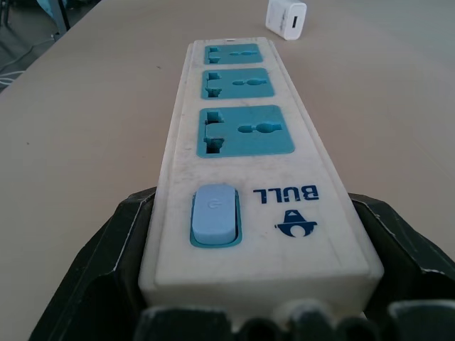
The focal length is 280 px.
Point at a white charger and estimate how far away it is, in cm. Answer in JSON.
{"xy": [287, 19], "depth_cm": 26.4}
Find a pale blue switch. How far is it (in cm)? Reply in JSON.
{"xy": [213, 214], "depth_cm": 7.0}
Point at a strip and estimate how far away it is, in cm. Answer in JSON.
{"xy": [245, 177], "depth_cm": 8.3}
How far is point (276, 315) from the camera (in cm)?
6.5
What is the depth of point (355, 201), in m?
0.080
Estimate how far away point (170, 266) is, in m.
0.063
